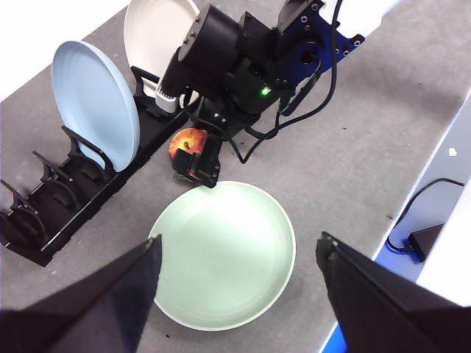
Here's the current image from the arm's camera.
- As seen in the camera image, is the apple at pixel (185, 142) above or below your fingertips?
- above
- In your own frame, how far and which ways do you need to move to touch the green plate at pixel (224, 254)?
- 22 mm to the left, 183 mm down, 269 mm forward
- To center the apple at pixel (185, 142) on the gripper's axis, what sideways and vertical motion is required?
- 81 mm to the left, 52 mm down
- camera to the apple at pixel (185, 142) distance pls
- 490 mm
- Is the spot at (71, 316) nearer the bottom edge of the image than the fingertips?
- yes
